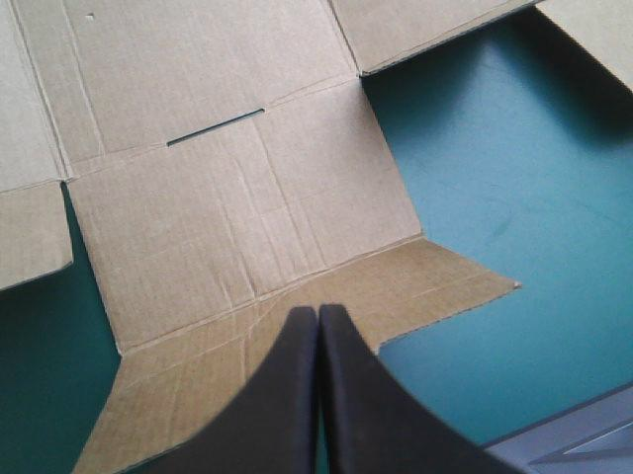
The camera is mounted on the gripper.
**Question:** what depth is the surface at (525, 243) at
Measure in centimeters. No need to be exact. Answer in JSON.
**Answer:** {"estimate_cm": 28}

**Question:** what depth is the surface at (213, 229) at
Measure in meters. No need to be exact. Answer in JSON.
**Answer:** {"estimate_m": 0.28}

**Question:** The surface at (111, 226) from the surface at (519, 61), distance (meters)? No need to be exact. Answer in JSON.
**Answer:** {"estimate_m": 0.26}

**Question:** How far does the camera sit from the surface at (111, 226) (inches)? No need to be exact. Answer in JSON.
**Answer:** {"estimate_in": 11}

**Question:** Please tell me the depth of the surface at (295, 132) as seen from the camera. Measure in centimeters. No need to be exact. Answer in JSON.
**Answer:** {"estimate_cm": 29}

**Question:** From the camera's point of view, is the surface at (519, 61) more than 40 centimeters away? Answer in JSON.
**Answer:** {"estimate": false}

